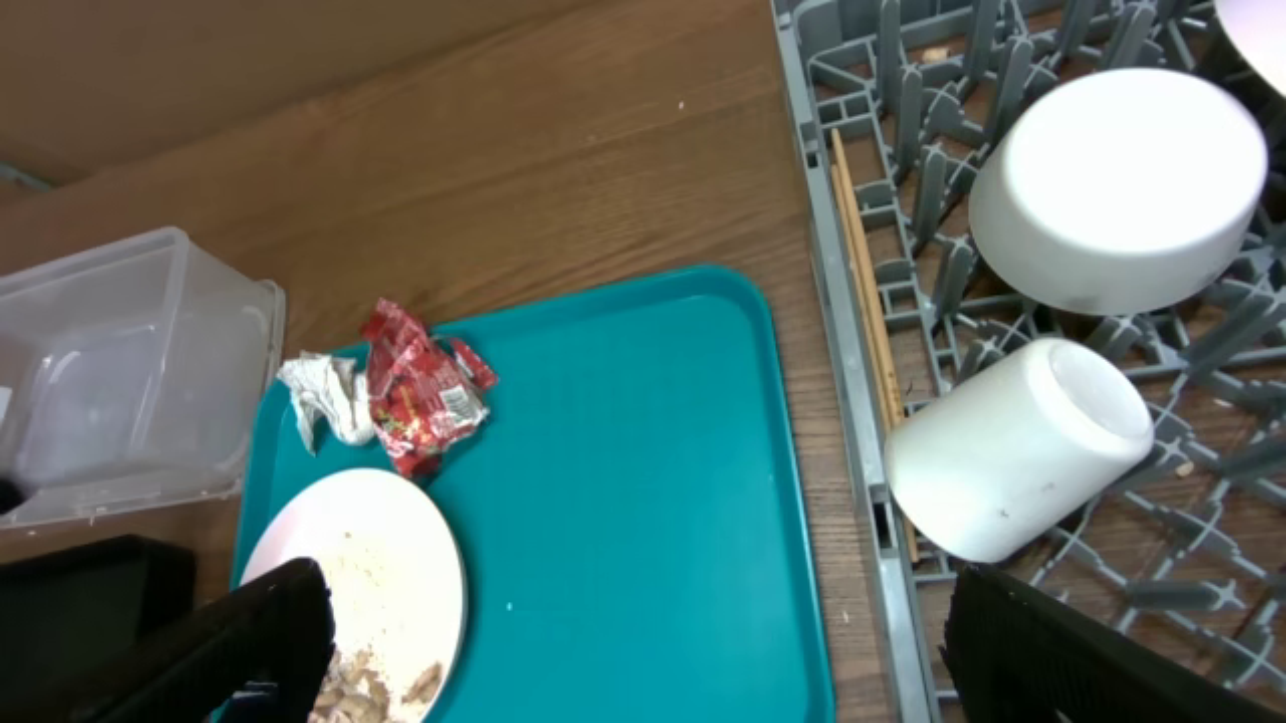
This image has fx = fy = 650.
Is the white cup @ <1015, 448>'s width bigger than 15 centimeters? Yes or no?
no
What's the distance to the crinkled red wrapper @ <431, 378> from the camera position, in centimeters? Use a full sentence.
From the viewpoint of this photo, the crinkled red wrapper @ <431, 378> is 46.7 centimeters away.
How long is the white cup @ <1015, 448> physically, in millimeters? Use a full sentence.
The longest measurement of the white cup @ <1015, 448> is around 101 millimeters.
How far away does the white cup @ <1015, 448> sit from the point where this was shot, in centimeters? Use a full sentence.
The white cup @ <1015, 448> appears at a camera distance of 25.0 centimeters.
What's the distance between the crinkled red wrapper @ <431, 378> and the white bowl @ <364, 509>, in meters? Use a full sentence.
Measured point to point, the crinkled red wrapper @ <431, 378> and the white bowl @ <364, 509> are 0.102 meters apart.
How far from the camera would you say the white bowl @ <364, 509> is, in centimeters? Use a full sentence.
Relative to the camera, the white bowl @ <364, 509> sits at a depth of 45.7 centimeters.
